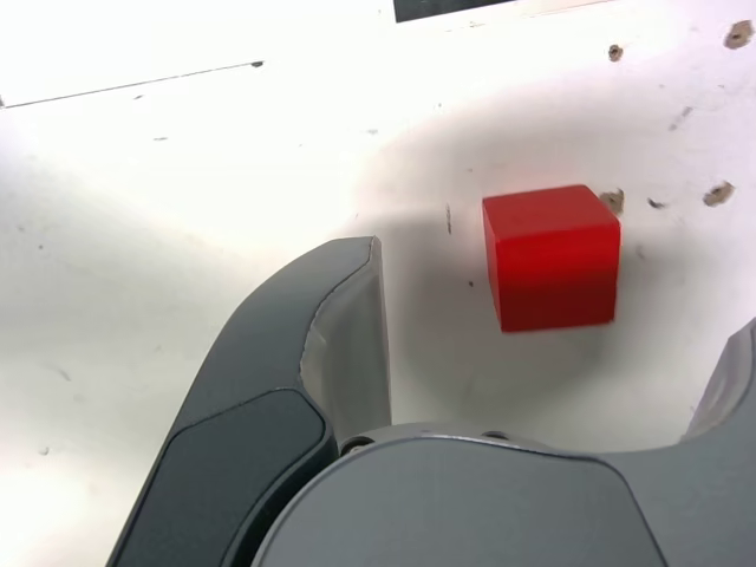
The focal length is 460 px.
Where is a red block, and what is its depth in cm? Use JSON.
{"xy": [552, 239], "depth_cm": 15.2}
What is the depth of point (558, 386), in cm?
23.2
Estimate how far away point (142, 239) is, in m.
0.21
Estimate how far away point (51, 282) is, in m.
0.23
